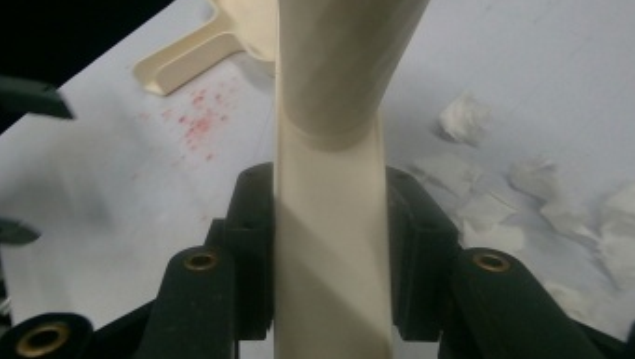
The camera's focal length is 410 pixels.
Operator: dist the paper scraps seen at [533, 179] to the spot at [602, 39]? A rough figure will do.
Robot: about 92 mm
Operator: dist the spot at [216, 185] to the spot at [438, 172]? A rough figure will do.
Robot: about 126 mm
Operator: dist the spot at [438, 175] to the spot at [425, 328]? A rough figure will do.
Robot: about 127 mm
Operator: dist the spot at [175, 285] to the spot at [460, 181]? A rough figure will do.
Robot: about 160 mm
